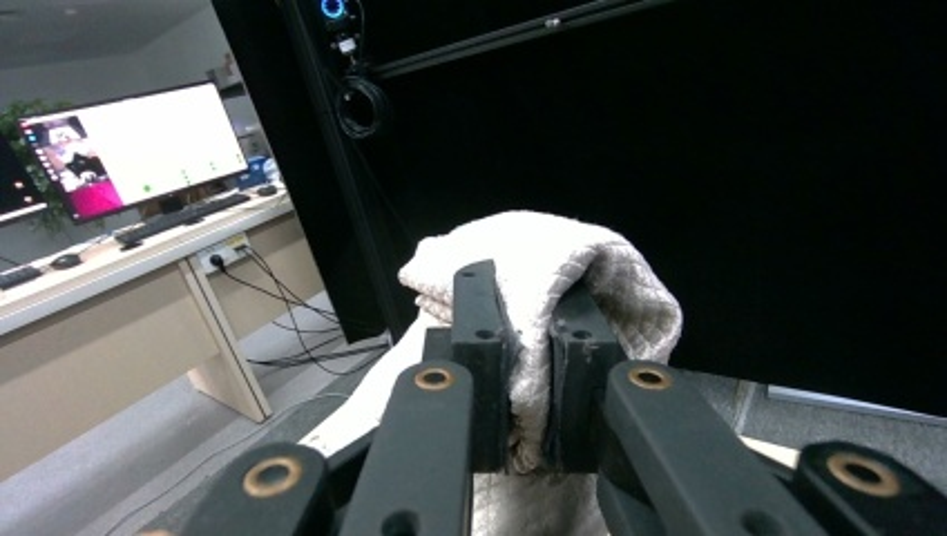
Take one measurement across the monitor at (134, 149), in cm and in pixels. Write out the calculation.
Actual size ~ 35.1 cm
Opposite edges: (119, 100), (150, 200)
Size in pixels = sqrt((150 - 119)**2 + (200 - 100)**2) = 105 px
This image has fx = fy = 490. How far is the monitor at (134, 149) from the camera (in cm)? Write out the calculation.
Distance = focal length * actual size / size in pixels = 490 * 35.1 / 105 = 163.8 cm
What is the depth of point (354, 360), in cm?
203.1
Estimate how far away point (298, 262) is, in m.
1.827
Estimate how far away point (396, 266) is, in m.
1.645
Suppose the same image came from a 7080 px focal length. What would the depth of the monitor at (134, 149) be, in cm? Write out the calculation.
Distance = focal length * actual size / size in pixels = 7080 * 35.1 / 105 = 2366.7 cm
